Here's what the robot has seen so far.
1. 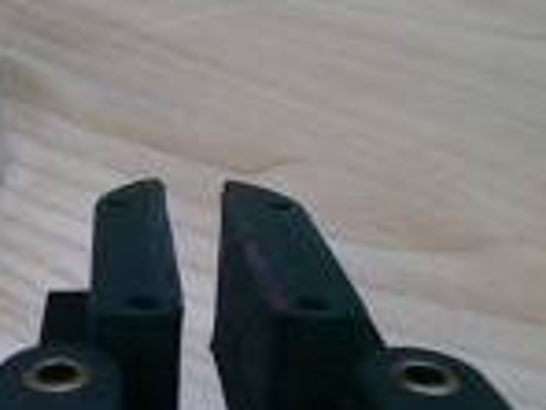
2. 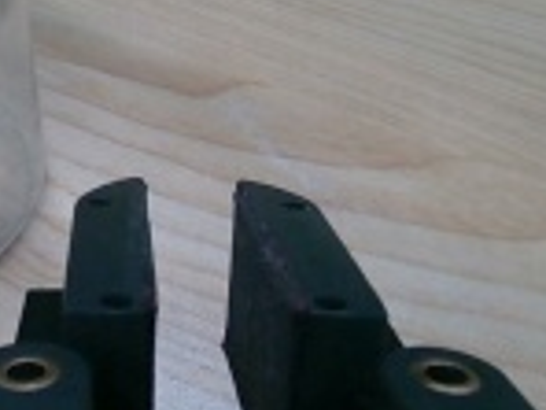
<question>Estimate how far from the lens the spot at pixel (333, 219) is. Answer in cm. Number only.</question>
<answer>17.8</answer>
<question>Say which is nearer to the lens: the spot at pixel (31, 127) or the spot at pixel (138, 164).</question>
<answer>spot at pixel (31, 127)</answer>
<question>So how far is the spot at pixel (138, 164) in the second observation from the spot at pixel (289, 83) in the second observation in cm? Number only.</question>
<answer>4.8</answer>
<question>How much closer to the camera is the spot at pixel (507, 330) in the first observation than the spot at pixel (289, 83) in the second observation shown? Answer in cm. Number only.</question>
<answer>2.9</answer>
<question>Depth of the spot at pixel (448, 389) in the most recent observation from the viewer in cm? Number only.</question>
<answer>7.2</answer>
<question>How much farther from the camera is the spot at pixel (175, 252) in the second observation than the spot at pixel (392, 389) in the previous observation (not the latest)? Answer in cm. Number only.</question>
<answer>9.7</answer>
